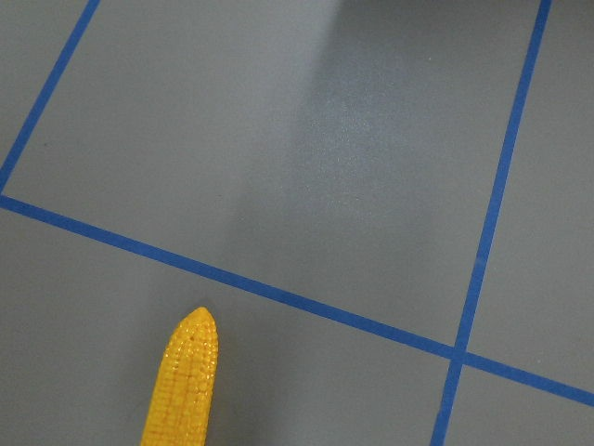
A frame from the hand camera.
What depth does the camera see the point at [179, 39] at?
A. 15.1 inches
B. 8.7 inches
A
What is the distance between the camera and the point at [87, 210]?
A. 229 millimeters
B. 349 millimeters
B
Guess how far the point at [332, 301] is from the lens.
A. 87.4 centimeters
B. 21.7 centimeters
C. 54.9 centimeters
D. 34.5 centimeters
D
